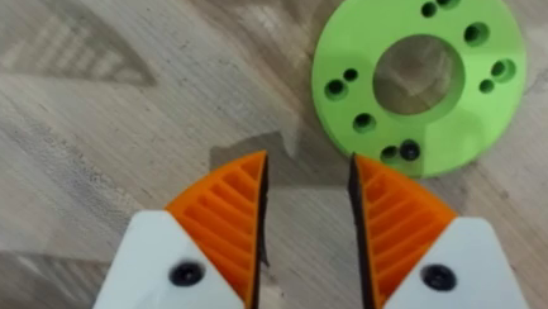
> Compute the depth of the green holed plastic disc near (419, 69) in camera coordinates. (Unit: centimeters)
20.6 centimeters
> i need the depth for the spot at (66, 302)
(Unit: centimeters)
26.5 centimeters
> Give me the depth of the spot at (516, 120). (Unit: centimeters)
20.9 centimeters
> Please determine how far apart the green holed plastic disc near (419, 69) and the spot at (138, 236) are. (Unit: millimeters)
142 millimeters
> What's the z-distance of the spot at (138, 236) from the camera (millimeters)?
131 millimeters
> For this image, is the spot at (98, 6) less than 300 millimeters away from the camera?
yes
